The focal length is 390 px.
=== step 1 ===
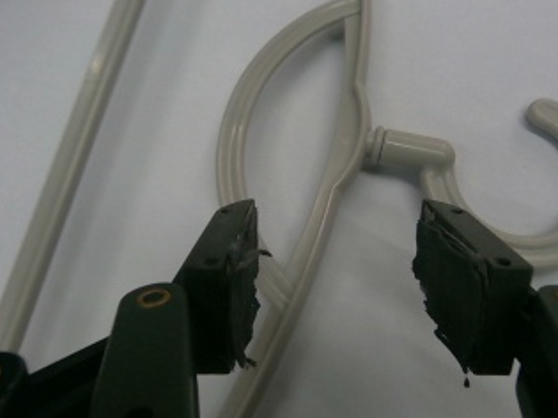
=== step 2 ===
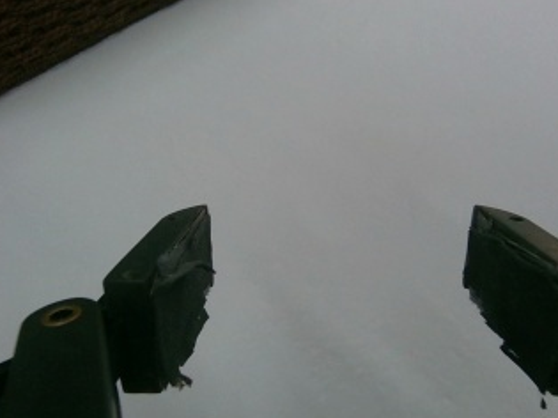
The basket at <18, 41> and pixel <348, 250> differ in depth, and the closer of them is pixel <348, 250>.
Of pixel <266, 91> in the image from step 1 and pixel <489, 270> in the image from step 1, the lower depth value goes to pixel <489, 270> in the image from step 1.
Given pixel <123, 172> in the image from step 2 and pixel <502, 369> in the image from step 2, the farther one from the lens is pixel <123, 172> in the image from step 2.
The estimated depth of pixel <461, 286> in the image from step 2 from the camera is 18.0 cm.
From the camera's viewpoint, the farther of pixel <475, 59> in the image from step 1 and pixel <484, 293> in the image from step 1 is pixel <475, 59> in the image from step 1.
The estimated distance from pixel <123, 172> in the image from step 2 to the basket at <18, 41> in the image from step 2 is 13.2 cm.
